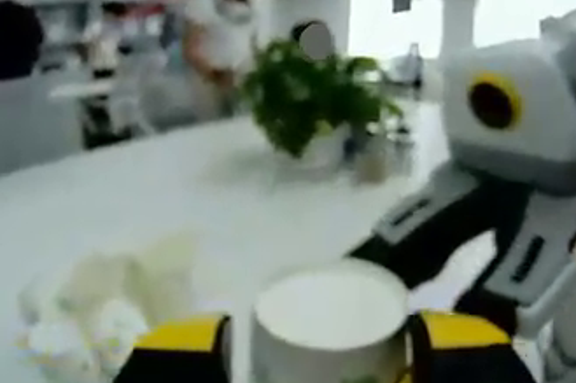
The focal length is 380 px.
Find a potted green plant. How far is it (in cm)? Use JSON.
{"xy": [302, 98], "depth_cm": 74.8}
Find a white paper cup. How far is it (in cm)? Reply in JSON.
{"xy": [330, 322], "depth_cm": 10.7}
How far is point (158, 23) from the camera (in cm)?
470.2
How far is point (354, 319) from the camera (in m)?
0.108
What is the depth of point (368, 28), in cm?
578.5
